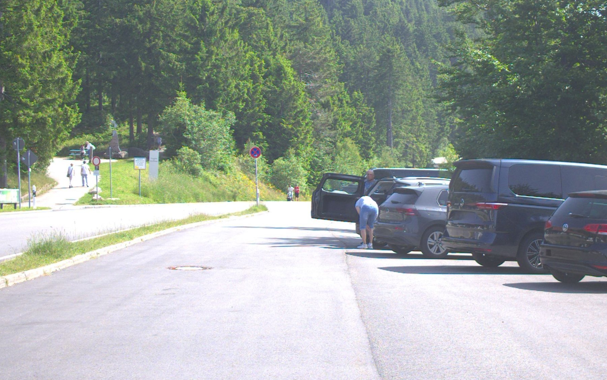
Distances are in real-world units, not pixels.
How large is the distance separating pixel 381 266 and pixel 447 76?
2202cm

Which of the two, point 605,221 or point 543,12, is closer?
point 605,221

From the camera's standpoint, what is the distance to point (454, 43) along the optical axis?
40.6 metres

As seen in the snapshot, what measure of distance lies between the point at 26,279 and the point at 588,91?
17.3 m

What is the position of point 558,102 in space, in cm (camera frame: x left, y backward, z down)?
(-621, -2826, -211)

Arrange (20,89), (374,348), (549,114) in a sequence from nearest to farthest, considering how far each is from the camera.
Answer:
1. (374,348)
2. (549,114)
3. (20,89)

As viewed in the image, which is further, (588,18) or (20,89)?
(20,89)

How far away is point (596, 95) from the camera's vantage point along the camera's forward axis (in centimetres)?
2854

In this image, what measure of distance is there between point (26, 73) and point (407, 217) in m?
48.7

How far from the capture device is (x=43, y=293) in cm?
1491

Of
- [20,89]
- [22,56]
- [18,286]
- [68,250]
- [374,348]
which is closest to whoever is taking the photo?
[374,348]

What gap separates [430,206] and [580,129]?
28.9 ft

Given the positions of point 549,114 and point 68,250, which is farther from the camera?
point 549,114

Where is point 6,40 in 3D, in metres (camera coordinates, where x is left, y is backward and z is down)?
(19.07, -74.53, -9.51)

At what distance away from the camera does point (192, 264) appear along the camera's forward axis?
20.1 meters

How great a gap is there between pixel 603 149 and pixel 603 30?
10.0 ft

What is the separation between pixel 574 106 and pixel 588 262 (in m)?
13.1

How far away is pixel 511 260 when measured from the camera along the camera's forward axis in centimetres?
1892

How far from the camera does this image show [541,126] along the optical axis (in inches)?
1177

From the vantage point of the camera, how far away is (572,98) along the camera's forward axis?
93.3ft

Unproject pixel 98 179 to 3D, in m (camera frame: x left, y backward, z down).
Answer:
(14.03, -79.43, -0.68)

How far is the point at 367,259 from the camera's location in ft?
71.2

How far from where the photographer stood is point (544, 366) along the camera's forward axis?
9.44 m
